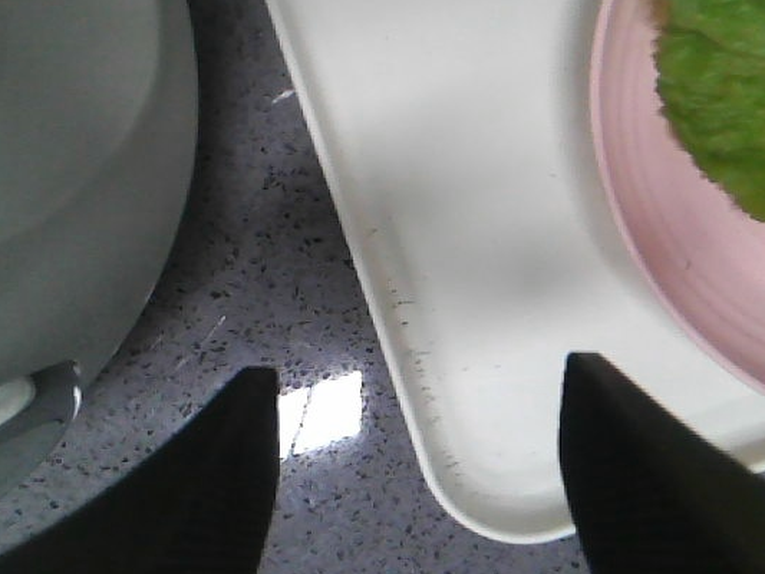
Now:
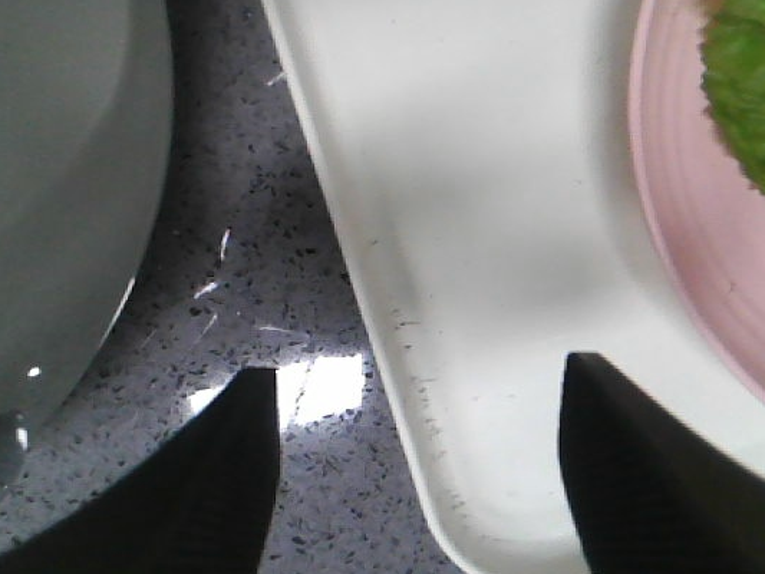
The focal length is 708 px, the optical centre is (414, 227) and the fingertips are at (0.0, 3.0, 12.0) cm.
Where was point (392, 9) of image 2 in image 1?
[385, 27]
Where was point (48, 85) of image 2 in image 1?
[88, 90]
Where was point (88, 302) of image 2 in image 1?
[124, 279]
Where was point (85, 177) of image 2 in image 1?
[120, 172]
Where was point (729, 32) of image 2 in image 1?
[677, 41]
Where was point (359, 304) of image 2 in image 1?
[361, 285]
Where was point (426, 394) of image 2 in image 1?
[421, 365]
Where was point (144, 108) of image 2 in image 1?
[172, 112]
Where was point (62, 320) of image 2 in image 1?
[99, 299]
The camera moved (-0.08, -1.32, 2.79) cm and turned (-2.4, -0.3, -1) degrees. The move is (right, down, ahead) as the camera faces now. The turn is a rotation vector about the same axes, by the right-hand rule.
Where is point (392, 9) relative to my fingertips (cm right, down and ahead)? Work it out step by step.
Match in image 1: (385, 27)
Lens distortion: small, but the point shifts too little to triangulate reliably
Depth by eye ≈ 20.7 cm
Right of the camera = (x - centre x) · depth / focal length = (392 - 414) · 20.7 / 708 = -0.6 cm
Down from the camera = (y - centre y) · depth / focal length = (9 - 227) · 20.7 / 708 = -6.4 cm
Offset = (right, down, depth) - fingertips = (-0.6, -6.4, 20.7) - (0.0, 3.0, 12.0) = (-0.6, -9.4, 8.7) cm
Between the fingers? no
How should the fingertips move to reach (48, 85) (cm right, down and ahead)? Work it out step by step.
Match in image 1: (88, 90)
Lens distortion: small
Corrected for the turn = (88, 90) rotated by (2.4, 0.3, 1) degrees = (92, 54)
Parallax in x = 92 - 48 = 44 px
Pixels from centre = 92 - 414 = -322 px
Depth = (focal length · move right - pixels from centre · move ahead) / parallax = (708 · (-0.08) - (-322) · 2.79) / 44 = (-56.64 - (-898.38)) / 44 = 841.74 / 44 = 19.1 cm
Right of the camera = (x - centre x) · depth / focal length = (48 - 414) · 19.1 / 708 = -9.9 cm
Down from the camera = (y - centre y) · depth / focal length = (85 - 227) · 19.1 / 708 = -3.8 cm
Offset = (right, down, depth) - fingertips = (-9.9, -3.8, 19.1) - (0.0, 3.0, 12.0) = (-9.9, -6.8, 7.1) cm
Between the fingers? no
